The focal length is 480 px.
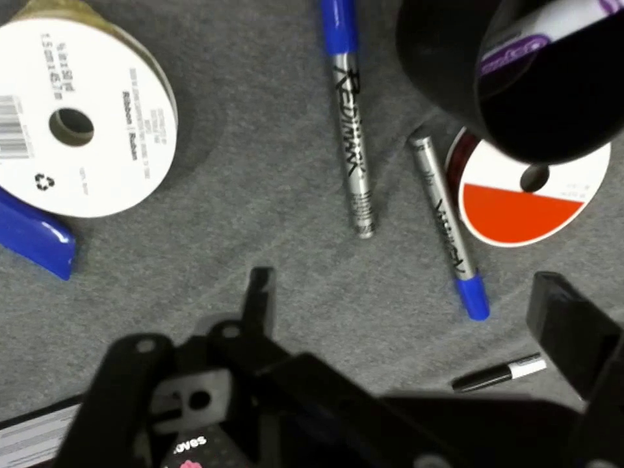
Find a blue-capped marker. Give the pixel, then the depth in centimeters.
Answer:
[448,221], 32.7 centimeters

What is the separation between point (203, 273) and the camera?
13.02 inches

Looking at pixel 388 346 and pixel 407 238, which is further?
pixel 388 346

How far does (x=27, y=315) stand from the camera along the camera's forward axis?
0.320 m

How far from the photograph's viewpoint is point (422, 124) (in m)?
0.305

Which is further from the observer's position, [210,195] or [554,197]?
[554,197]

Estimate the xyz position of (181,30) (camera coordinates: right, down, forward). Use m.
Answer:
(-0.068, -0.106, 0.251)

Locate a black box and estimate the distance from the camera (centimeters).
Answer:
(36, 430), 34.0 centimeters

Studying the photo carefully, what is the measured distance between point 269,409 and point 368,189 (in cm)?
23.0

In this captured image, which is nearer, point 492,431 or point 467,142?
point 492,431

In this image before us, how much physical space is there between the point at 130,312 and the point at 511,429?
29.9cm

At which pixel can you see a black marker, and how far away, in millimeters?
(484, 378), 434 millimeters

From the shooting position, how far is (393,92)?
29.0cm

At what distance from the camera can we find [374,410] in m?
0.082

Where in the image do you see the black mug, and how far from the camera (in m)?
(572, 97), 0.233 m

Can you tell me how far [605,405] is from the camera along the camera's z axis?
84mm

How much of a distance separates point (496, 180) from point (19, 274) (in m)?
0.312

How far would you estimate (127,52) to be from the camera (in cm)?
23.2

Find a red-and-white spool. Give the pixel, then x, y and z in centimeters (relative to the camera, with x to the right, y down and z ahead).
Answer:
[513, 212], at (13.7, -1.5, 32.3)

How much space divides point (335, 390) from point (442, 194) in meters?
0.247

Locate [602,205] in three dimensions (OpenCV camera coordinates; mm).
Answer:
(222, -22, 362)

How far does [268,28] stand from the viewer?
0.259 meters

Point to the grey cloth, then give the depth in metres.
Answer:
(227, 195), 0.305 metres
